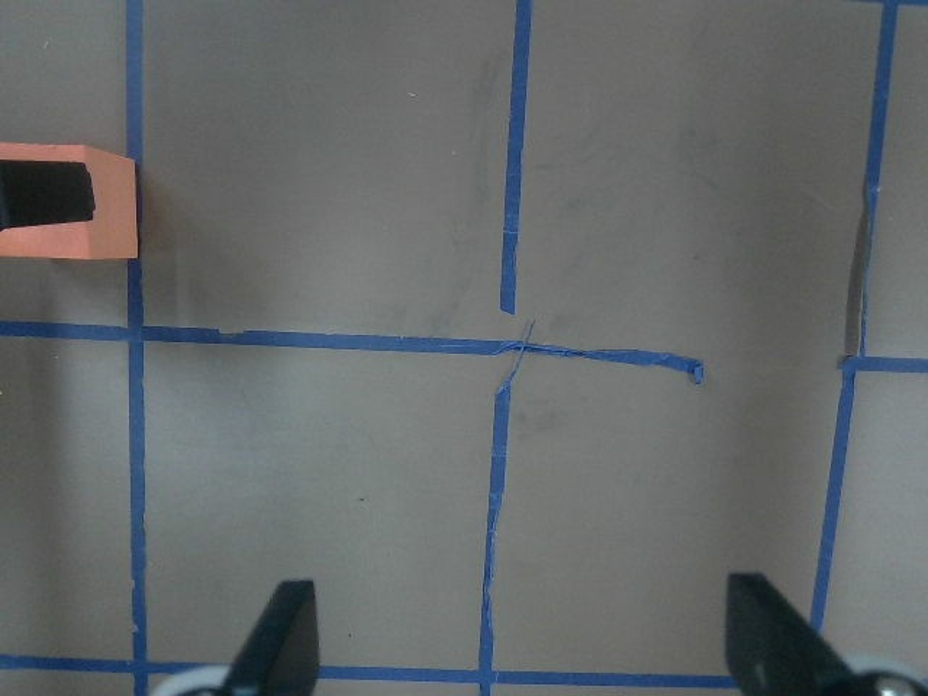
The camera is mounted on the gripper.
Q: how far is the orange block located at (108, 235) off the gripper centerline, left or right? Reply in plain English.
A: Probably 226 mm left.
Q: If we only count the gripper's forward direction, how far is the orange block located at (108, 235) from the fingertips? Reply in plain English.
A: 246 mm more.
